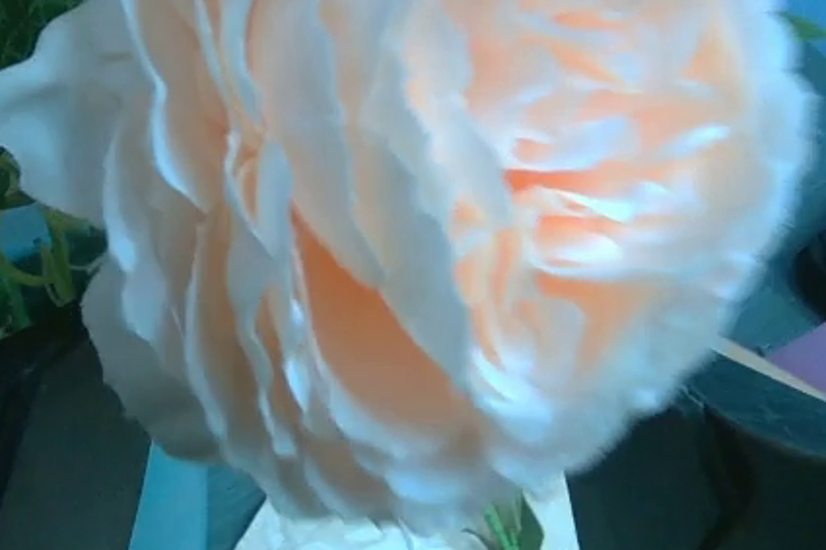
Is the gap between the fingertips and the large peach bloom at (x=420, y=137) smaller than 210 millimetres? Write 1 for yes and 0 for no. 1
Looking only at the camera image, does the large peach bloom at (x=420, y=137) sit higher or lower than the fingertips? higher
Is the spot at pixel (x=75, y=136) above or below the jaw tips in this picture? above
